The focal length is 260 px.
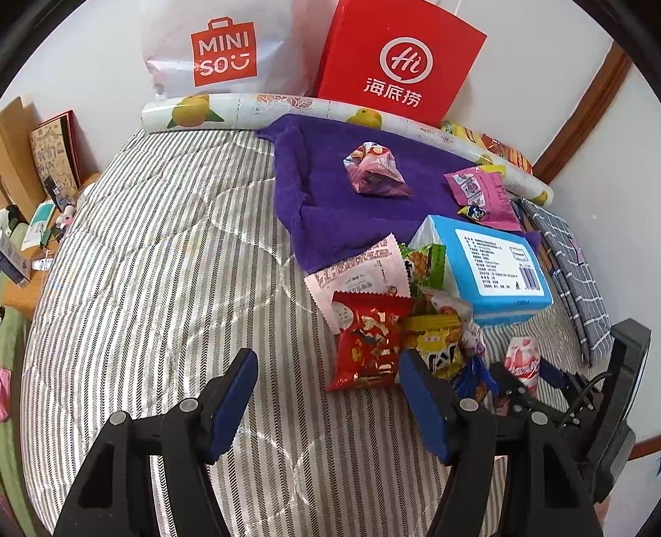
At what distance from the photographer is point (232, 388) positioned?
8.2cm

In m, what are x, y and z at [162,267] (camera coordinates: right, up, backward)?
(-0.138, 0.003, -0.184)

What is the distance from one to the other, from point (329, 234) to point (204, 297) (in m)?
0.109

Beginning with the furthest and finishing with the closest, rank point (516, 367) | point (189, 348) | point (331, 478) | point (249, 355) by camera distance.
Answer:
point (516, 367)
point (189, 348)
point (331, 478)
point (249, 355)

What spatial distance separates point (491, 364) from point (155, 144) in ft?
1.574

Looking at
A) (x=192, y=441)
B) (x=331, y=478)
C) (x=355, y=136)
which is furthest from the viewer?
(x=355, y=136)

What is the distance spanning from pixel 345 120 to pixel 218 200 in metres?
0.214

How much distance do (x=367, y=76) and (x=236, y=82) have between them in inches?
7.69

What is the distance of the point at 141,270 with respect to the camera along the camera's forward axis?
17.7 centimetres

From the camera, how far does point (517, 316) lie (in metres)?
0.216

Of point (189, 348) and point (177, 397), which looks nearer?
point (177, 397)

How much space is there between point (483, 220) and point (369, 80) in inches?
10.73

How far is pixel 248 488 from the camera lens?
11.2 centimetres

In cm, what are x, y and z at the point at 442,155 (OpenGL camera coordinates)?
(18.6, 19.0, -38.0)

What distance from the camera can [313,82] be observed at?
13.99 inches

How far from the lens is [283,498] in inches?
4.46

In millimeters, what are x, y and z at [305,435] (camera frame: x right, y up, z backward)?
(-16, -106, -142)

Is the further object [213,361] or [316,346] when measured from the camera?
[316,346]

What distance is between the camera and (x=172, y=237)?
203 millimetres

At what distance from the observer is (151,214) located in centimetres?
21.1

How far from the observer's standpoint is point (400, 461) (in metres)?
0.143

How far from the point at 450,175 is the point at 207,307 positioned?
34.0 centimetres

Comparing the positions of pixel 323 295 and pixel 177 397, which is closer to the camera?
pixel 177 397
